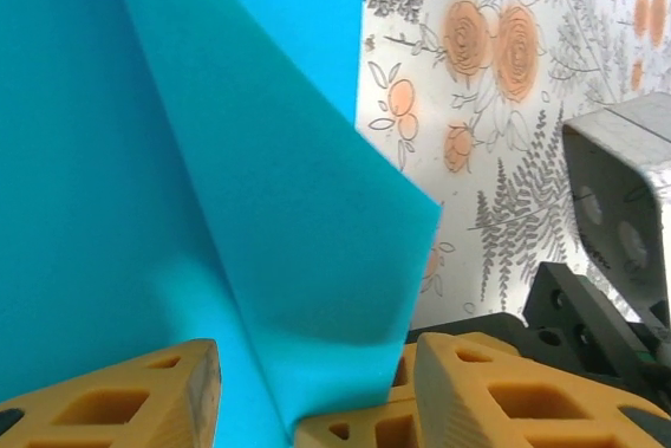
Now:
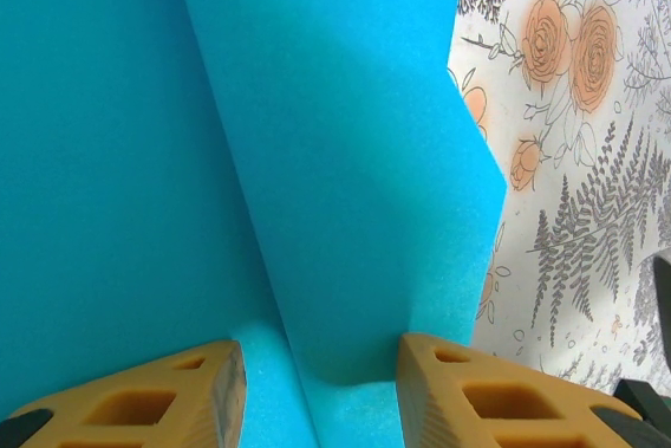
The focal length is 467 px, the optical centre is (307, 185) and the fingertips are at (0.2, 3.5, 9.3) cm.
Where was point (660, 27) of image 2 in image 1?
[580, 25]
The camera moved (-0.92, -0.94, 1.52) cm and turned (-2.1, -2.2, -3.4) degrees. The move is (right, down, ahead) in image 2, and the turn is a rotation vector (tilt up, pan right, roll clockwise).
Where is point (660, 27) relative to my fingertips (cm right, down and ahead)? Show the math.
Same point in image 1: (580, 25)
Lens distortion: small
With the camera's turn undone = (580, 25) rotated by (2.1, 2.2, 3.4) degrees = (618, 19)
Disparity in x = 618 - 660 = -42 px
Pixels from centre = 618 - 307 = 311 px
Depth = (focal length · move right - pixels from centre · move ahead) / disparity = (467 · (-0.92) - 311 · 1.52) / (-42) = (-429.64 - 472.72) / (-42) = -902.36 / (-42) = 21.5 cm
Right of the camera ≈ 16.5 cm
Down from the camera ≈ -7.4 cm
From the fingertips = (right, down, depth) - fingertips = (16.5, -7.4, 21.5) - (0.2, 3.5, 9.3) = (16.3, -10.9, 12.2) cm
Between the fingers? no
